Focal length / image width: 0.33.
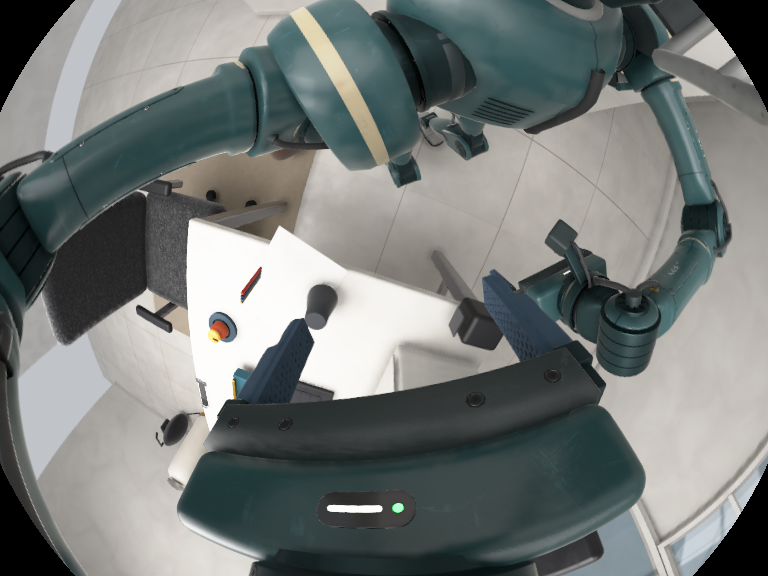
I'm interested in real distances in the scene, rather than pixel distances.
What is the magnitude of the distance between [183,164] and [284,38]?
0.111 metres

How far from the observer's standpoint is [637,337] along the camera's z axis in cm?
12.3

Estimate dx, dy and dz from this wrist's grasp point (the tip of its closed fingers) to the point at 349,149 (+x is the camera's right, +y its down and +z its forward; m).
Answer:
(-0.031, -0.118, 0.018)

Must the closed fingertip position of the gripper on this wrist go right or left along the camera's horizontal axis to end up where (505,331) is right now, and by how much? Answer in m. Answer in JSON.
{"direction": "right", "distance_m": 0.054}

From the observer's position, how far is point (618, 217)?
1.274 metres

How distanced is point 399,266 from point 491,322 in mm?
929

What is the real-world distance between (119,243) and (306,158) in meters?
1.055

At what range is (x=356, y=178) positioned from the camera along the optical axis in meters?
1.274

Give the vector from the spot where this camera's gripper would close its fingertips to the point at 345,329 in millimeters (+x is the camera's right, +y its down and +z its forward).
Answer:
(-117, 105, 571)

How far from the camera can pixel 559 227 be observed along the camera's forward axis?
190 millimetres

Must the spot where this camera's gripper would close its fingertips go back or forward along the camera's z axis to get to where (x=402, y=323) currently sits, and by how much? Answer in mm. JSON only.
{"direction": "forward", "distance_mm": 561}

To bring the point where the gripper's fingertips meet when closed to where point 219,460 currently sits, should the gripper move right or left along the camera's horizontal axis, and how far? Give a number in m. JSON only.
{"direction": "left", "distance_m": 0.050}

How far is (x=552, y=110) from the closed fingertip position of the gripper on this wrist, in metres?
0.260

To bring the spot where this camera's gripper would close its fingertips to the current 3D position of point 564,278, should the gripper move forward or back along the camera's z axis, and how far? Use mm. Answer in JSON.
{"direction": "forward", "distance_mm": 81}

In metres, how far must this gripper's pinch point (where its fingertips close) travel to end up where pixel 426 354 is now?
0.613

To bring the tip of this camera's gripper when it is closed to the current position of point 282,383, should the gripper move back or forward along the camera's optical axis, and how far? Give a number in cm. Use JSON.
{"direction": "back", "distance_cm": 4.1}

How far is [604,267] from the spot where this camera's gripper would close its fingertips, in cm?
26.3

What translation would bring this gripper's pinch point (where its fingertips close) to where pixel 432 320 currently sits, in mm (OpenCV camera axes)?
(132, 77, 556)

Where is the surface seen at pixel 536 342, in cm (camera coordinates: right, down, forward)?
(5.6, 2.0, 8.0)

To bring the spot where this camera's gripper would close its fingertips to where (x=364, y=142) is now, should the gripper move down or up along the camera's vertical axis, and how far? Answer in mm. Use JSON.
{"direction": "up", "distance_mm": 122}
